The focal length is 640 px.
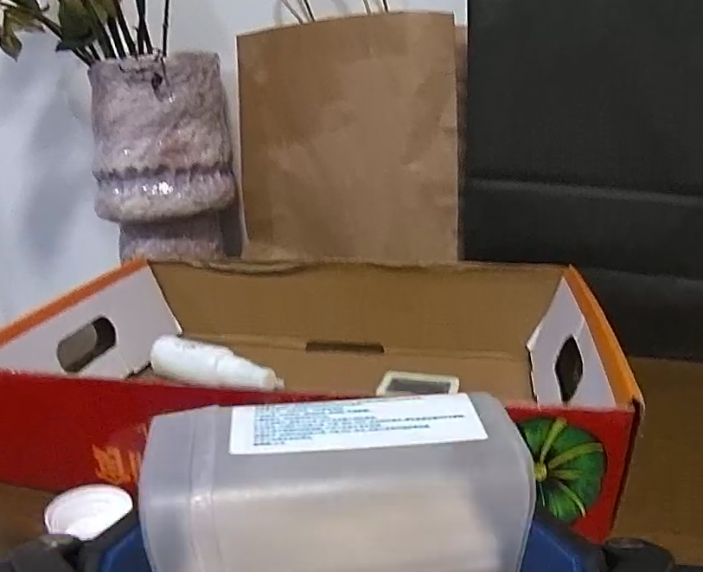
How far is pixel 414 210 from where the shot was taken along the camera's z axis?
0.53 m

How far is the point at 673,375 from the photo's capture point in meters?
0.43

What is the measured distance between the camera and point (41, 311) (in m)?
0.37

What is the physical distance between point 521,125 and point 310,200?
0.646 feet

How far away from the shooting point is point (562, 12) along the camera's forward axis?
0.43m

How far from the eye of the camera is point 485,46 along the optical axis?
454 millimetres

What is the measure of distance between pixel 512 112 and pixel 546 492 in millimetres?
307

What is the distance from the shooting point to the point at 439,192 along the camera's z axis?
0.53m

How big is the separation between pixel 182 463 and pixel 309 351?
386mm

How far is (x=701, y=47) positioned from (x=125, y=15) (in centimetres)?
51.2

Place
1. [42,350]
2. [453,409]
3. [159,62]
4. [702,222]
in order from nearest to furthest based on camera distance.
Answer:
[453,409] → [42,350] → [702,222] → [159,62]

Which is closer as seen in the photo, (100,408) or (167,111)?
(100,408)

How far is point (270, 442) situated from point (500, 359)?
37.7 cm

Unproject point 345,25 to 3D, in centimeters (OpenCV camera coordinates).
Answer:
(-0.5, -22.7, 52.8)

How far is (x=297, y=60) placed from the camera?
55.1cm

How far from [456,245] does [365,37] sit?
0.20 m

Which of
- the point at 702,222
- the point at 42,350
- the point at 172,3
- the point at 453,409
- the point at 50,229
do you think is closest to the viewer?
the point at 453,409

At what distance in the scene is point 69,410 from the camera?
27.6cm

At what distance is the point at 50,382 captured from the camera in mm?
273

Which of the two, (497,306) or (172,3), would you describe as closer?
(497,306)

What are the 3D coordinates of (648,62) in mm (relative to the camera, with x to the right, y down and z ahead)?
(218, -170, 421)

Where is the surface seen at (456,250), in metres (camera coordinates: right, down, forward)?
(0.087, -0.030, 0.528)

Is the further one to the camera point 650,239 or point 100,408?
point 650,239
